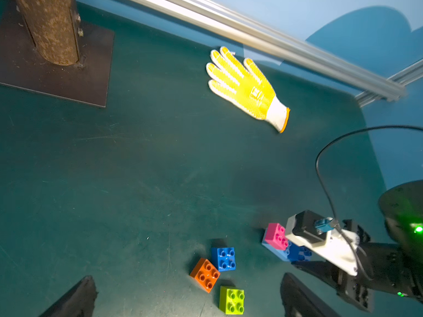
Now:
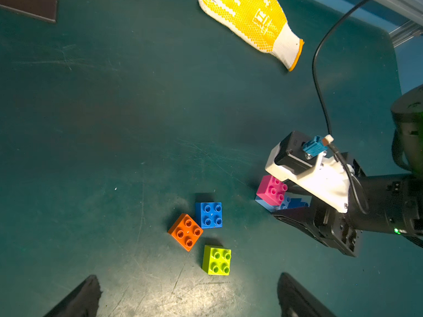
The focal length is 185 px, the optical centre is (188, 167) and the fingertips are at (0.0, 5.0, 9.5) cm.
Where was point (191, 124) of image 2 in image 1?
[206, 180]
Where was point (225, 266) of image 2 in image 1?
[240, 306]
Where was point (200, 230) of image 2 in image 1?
[218, 273]
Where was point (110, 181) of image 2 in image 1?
[143, 231]
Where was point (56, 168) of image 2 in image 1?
[102, 223]
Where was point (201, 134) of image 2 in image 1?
[214, 188]
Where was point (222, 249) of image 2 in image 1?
[236, 289]
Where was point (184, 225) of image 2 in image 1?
[205, 269]
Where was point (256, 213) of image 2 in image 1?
[262, 255]
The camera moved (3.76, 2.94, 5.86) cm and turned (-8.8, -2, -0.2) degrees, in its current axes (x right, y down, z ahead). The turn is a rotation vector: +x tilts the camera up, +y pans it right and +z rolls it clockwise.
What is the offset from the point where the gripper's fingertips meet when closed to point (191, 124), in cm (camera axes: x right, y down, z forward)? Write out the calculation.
Match in image 1: (206, 180)
Lens distortion: small, but non-square pixels can throw off triangulation
Estimated depth ≈ 26.6 cm
Right of the camera ≈ 0.4 cm
Down from the camera ≈ -5.7 cm
From the fingertips = (right, down, depth) - fingertips = (0.4, -5.7, 26.6) - (0.0, 5.0, 9.5) = (0.4, -10.7, 17.1) cm
Between the fingers? no
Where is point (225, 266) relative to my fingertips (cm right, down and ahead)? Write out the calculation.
Match in image 1: (240, 306)
Lens distortion: small
With the camera's turn undone = (240, 306) rotated by (8.8, 2, 0.2) degrees = (241, 267)
Parallax in x = 241 - 225 = 16 px
Pixels from centre = 241 - 188 = 53 px
Depth = (focal length × move right - pixels from centre × move ahead) / parallax = (185 × 3.76 - 53 × 5.86) / 16 = (695.6 - 310.58) / 16 = 385.02 / 16 = 24.1 cm
Right of the camera ≈ 4.8 cm
Down from the camera ≈ 12.1 cm
From the fingertips = (right, down, depth) - fingertips = (4.8, 12.1, 24.1) - (0.0, 5.0, 9.5) = (4.8, 7.1, 14.6) cm
Between the fingers? no
